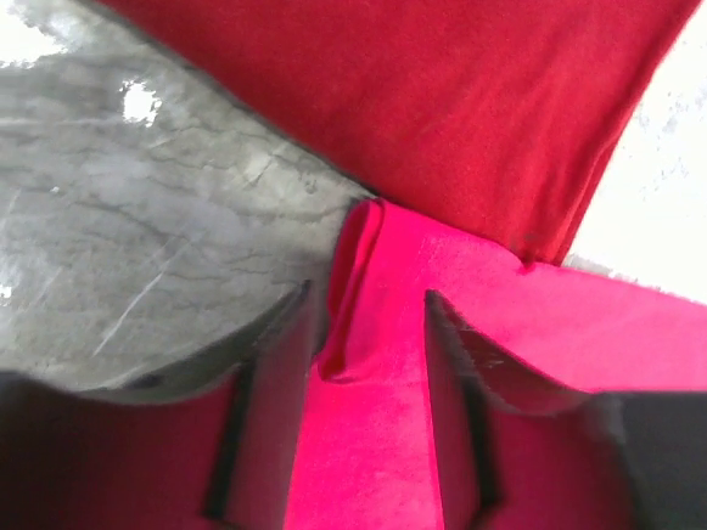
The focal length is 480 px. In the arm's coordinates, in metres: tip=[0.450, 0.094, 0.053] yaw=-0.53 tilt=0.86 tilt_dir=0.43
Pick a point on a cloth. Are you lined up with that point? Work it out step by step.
Cloth: at (471, 79)
Where the gripper would land if lowered straight down: (316, 269)
Error right in the picture ≈ 0.044 m
Error up in the picture ≈ 0.069 m
Picture right, in the arm's axes = (cos(yaw), sin(yaw)) = (cos(-0.53), sin(-0.53)) = (0.863, -0.506)
Picture up, in the arm's axes = (-sin(yaw), cos(yaw)) = (0.506, 0.863)
Move = error right × picture right + error up × picture up = 0.044 × (0.863, -0.506) + 0.069 × (0.506, 0.863) = (0.073, 0.037) m
New position = tip + move = (0.450, 0.094) + (0.073, 0.037) = (0.523, 0.131) m
Length of the move = √(0.073² + 0.037²) = 0.082 m
Lined up (within 0.02 m)? 0.082 ≥ 0.02, so no
